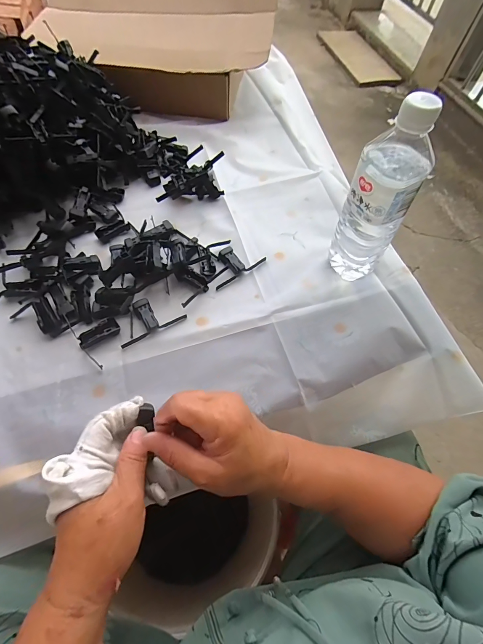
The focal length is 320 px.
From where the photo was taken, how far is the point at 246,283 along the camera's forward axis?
434mm

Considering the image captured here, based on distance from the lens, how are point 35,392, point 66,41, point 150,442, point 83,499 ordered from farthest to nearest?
point 66,41
point 35,392
point 150,442
point 83,499

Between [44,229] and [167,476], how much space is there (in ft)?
1.26

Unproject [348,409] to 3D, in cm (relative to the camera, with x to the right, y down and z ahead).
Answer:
(12.2, 10.0, 36.5)

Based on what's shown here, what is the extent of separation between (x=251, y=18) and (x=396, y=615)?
842 mm

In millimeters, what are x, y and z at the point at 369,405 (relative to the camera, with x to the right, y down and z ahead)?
(148, 96, 368)

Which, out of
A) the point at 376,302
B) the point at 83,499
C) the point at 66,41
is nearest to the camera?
the point at 83,499

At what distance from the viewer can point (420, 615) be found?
18.9 cm

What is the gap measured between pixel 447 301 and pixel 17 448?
125.0 centimetres

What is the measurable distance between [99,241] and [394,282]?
0.41 metres

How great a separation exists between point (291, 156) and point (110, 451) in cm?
54.5

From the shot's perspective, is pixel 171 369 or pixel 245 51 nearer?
pixel 171 369

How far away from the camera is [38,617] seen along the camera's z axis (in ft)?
0.65

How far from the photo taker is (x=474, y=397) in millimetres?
365

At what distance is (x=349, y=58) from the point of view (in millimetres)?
1926

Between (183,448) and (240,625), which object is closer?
(183,448)

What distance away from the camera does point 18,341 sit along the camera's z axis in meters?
0.38

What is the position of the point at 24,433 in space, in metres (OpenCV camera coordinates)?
(-0.220, 0.113, 0.324)

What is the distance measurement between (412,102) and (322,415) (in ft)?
1.01

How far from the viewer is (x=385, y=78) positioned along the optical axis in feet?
6.17

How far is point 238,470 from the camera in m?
0.24

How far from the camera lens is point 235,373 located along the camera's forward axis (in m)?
0.36

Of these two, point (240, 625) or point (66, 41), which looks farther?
point (66, 41)
